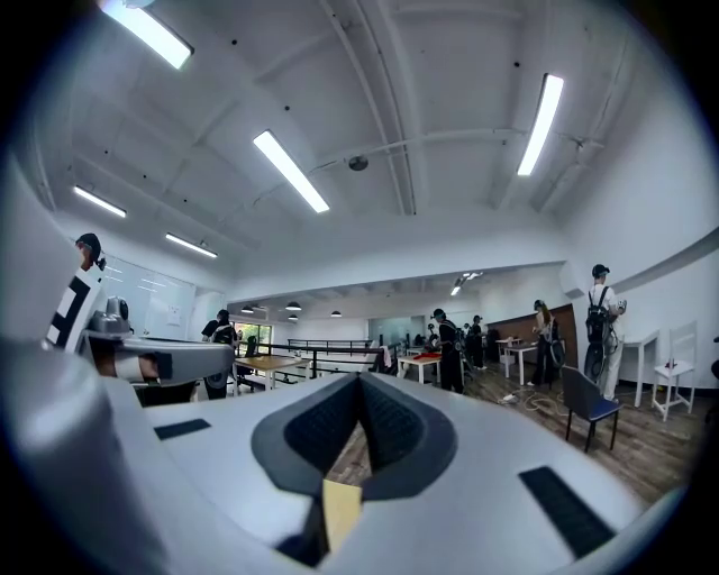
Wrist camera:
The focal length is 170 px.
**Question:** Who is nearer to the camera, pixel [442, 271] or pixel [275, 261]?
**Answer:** pixel [442, 271]

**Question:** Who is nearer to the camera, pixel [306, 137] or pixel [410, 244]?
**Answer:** pixel [306, 137]

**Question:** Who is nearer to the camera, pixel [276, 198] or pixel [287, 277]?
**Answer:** pixel [276, 198]

